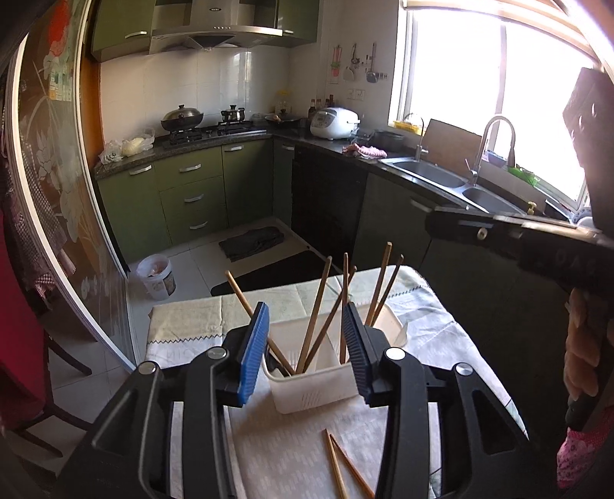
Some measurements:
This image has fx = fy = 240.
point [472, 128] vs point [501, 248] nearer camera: point [501, 248]
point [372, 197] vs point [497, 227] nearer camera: point [497, 227]
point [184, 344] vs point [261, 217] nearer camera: point [184, 344]
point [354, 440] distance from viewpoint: 0.24 m
